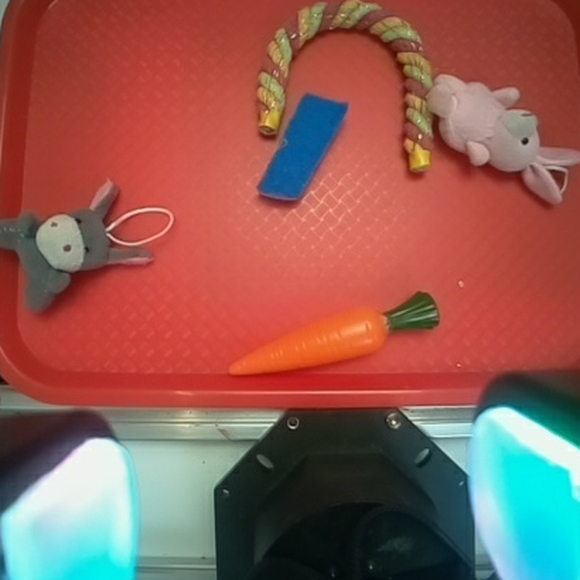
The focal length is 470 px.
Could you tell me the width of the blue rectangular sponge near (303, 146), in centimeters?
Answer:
2.7
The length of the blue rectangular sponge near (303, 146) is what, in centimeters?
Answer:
6.9
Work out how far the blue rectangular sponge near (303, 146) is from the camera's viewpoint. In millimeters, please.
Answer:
278
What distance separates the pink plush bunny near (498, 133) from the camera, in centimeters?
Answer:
27.2
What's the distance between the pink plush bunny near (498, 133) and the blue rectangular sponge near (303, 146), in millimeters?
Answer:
116
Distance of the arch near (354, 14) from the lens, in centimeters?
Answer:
29.8
